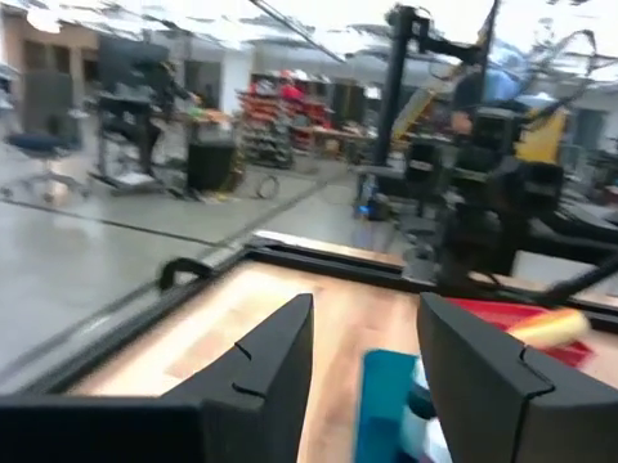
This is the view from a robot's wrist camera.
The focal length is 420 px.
Range to the surface at x=124, y=54? -> 3.81 m.
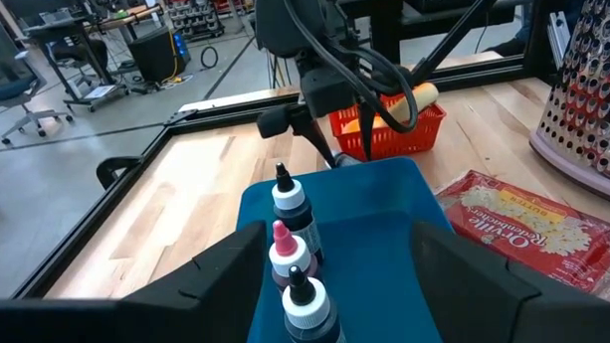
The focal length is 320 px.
Range to the surface at x=265, y=179? -> 0.48 m.
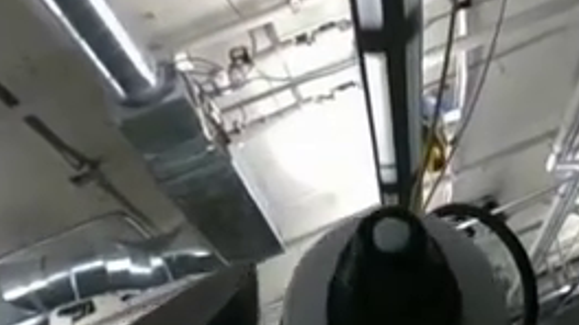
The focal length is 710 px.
Range to the surface at x=209, y=16? -> 2.80 m.
